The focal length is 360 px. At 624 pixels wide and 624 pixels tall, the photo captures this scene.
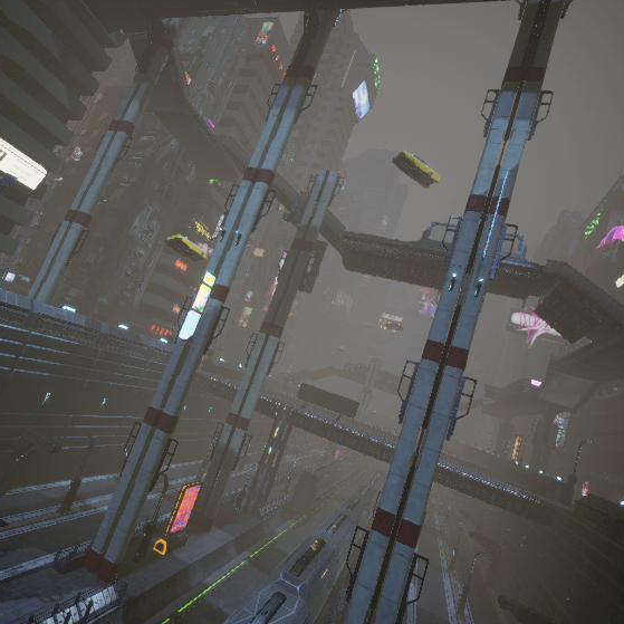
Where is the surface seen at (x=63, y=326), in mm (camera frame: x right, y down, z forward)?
(-19855, 1220, 28526)

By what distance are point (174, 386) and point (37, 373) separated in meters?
12.4

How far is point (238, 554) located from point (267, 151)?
3333 centimetres

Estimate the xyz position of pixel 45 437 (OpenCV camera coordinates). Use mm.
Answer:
(-19691, 9268, 25990)

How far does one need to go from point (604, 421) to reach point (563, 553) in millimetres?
31746

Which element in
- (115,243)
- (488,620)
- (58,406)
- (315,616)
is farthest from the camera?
(115,243)

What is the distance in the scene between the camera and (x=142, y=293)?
49254mm

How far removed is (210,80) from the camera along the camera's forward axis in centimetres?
5001

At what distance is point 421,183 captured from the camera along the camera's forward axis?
110 ft

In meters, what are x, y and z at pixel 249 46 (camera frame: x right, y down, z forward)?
(-9.83, -41.50, 58.25)

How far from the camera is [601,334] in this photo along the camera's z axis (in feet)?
97.4

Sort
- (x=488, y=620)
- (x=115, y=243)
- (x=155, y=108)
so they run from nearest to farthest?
(x=488, y=620), (x=155, y=108), (x=115, y=243)

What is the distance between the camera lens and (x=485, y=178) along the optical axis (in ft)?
69.3

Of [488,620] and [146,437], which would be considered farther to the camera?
[488,620]

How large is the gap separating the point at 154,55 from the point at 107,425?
34.6 m

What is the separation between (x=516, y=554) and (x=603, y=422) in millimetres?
26020

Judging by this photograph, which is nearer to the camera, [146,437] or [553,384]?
[146,437]

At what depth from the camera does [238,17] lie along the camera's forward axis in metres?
52.7

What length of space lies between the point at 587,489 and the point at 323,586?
44414mm

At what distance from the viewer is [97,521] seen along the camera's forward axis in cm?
2634

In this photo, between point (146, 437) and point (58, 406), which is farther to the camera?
point (58, 406)

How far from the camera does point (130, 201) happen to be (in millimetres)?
44896

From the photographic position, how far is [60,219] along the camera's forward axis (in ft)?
162
